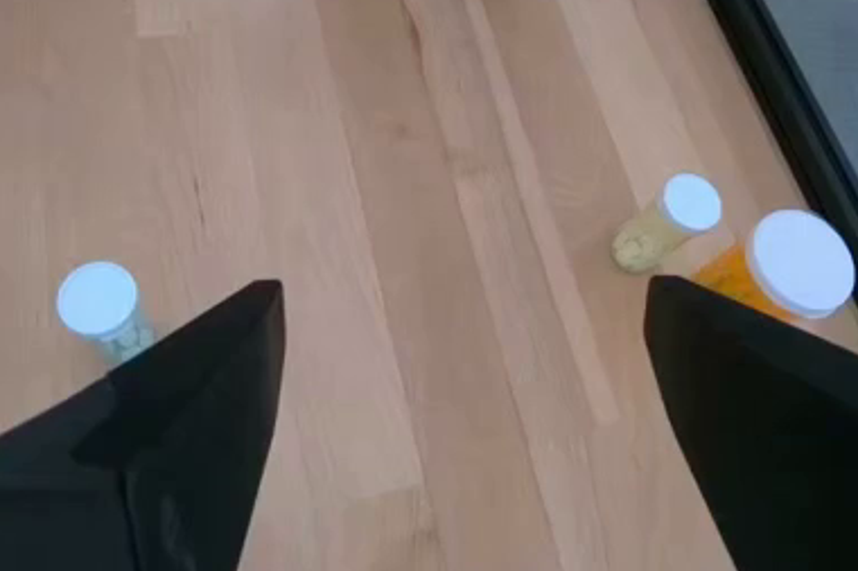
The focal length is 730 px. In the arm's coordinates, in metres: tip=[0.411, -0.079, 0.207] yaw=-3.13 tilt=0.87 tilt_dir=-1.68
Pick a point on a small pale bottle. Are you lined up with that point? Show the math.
Small pale bottle: at (676, 222)
Going straight down, the gripper lands at: (361, 487)
Offset right in the image ≈ 0.125 m
Offset up in the image ≈ 0.102 m
Image right, in the arm's axes = (cos(yaw), sin(yaw)) = (cos(-3.13), sin(-3.13)) = (-1.000, -0.012)
Image up, in the arm's axes = (-sin(yaw), cos(yaw)) = (0.012, -1.000)
Move = offset right * image right + offset up * image up = 0.125 * (-1.000, -0.012) + 0.102 * (0.012, -1.000) = (-0.124, -0.103) m
New position = tip + move = (0.411, -0.079) + (-0.124, -0.103) = (0.287, -0.182) m
Length of the move = sqrt((-0.124)^2 + (-0.103)^2) = 0.161 m
Lined up (within 0.02 m)? 0.161 >= 0.02, so no
